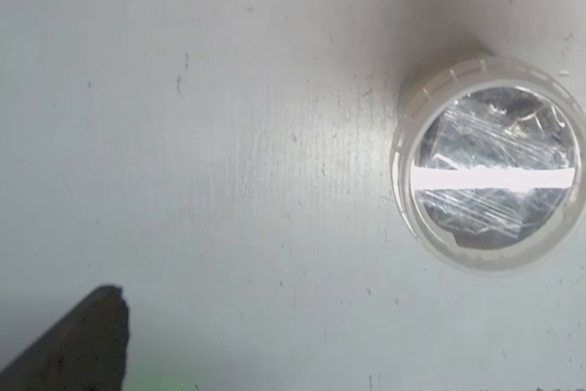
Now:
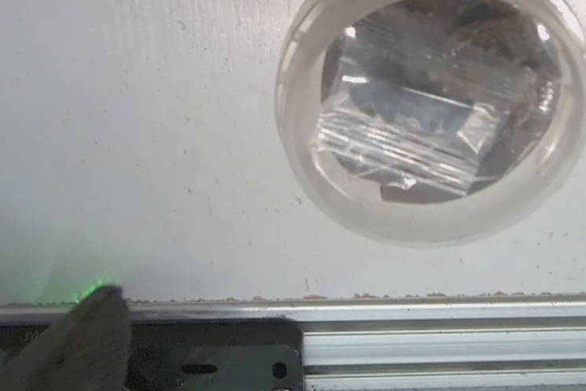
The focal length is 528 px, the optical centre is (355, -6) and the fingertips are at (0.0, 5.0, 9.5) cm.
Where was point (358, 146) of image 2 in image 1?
[444, 198]
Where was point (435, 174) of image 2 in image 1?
[496, 221]
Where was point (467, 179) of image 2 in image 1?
[518, 225]
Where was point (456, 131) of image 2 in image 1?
[509, 187]
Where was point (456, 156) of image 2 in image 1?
[510, 207]
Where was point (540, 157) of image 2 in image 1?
[565, 207]
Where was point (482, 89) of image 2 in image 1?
[525, 155]
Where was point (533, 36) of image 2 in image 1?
[554, 119]
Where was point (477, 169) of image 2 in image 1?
[524, 218]
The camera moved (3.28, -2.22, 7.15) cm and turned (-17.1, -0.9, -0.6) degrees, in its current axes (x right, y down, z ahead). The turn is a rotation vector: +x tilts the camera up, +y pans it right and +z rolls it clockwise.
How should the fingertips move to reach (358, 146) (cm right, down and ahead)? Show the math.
In image 1: (444, 198)
Lens distortion: small
With the camera's turn undone = (444, 198) rotated by (17.1, 0.9, 0.6) degrees = (445, 32)
Shift in y = 32 - 146 = -114 px
Pixels from centre = 32 - (-6) = 38 px
Depth = (focal length * move down - pixels from centre * move ahead) / shift = (528 * (-2.22) - 38 * 7.15) / (-114) = (-1172.16 - 271.7) / (-114) = -1443.86 / (-114) = 12.7 cm
Right of the camera ~ 0.0 cm
Down from the camera ~ 3.4 cm
From the fingertips = (right, down, depth) - fingertips = (0.0, 3.4, 12.7) - (0.0, 5.0, 9.5) = (0.0, -1.6, 3.2) cm
Between the fingers? no
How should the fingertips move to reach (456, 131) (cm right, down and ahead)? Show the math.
In image 1: (509, 187)
Lens distortion: small, but non-square pixels can throw off triangulation
Estimated depth ~ 11.6 cm
Right of the camera ~ 2.2 cm
Down from the camera ~ 2.8 cm
From the fingertips = (right, down, depth) - fingertips = (2.2, 2.8, 11.6) - (0.0, 5.0, 9.5) = (2.2, -2.2, 2.1) cm
Between the fingers? no
